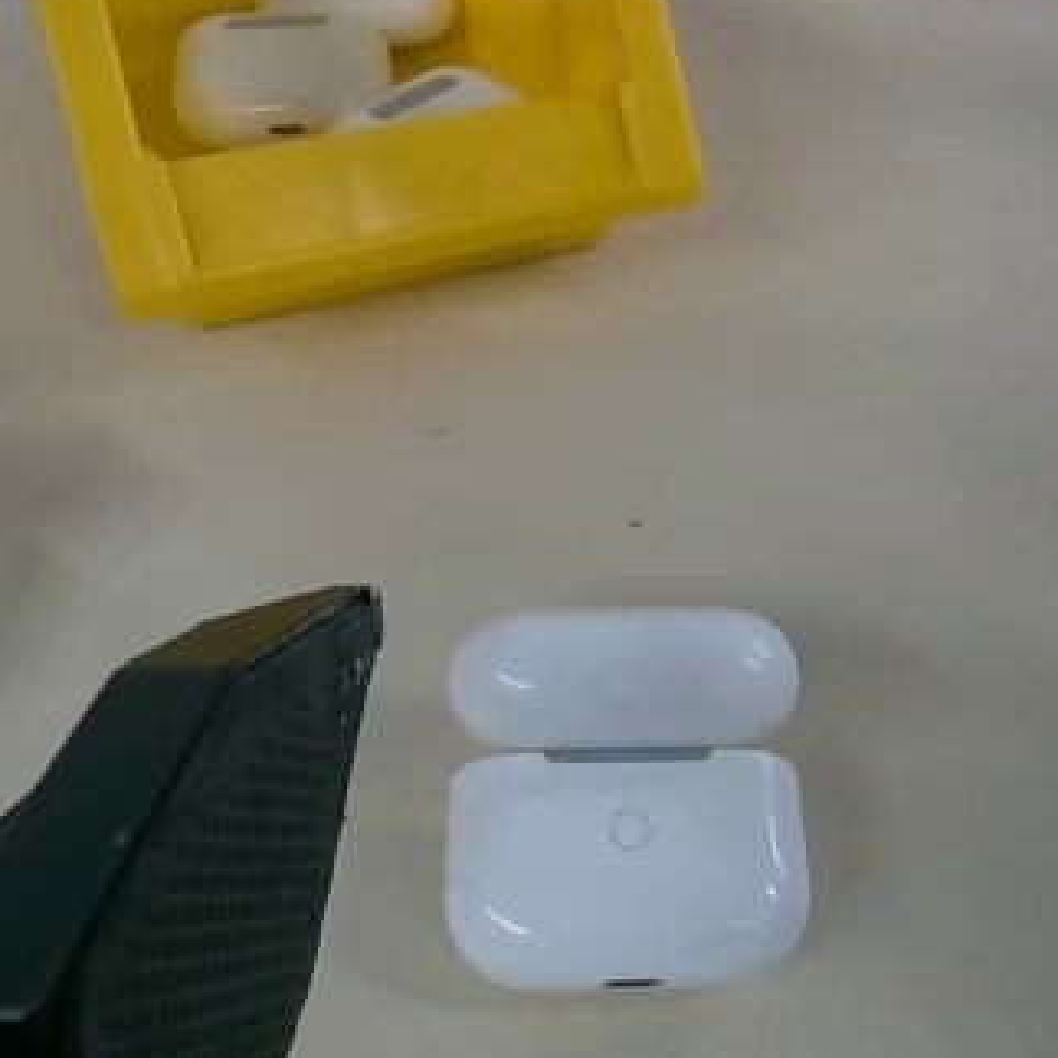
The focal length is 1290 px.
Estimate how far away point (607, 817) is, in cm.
18.9
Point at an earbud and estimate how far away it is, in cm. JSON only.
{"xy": [257, 76], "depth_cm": 30.6}
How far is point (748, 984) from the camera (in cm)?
19.3
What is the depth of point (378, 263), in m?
0.263
